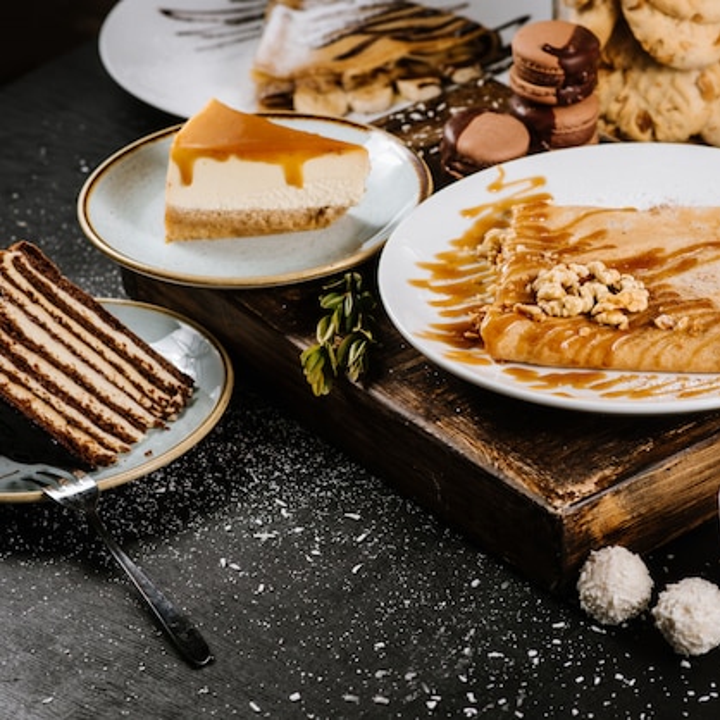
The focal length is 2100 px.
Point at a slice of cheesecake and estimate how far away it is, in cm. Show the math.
Location: (257, 178)
Endpoints: (166, 178), (369, 173)
Size in the image = sqrt((369 - 166)^2 + (178 - 173)^2) = 203 px
True size ≈ 11.1 cm
Depth = focal length * true size / size in the image = 2100 * 11.1 / 203 = 114.8 cm
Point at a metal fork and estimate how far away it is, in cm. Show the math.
Location: (155, 598)
Endpoints: (47, 465), (207, 664)
Size in the image = sqrt((207 - 47)^2 + (664 - 465)^2) = 255 px
True size ≈ 12.0 cm
Depth = focal length * true size / size in the image = 2100 * 12.0 / 255 = 98.8 cm
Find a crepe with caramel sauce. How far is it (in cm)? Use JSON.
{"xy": [679, 278], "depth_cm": 102.6}
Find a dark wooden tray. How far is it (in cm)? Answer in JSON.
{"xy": [510, 440], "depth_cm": 97.0}
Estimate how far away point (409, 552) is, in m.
0.99
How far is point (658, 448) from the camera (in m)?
0.96
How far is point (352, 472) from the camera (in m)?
1.04
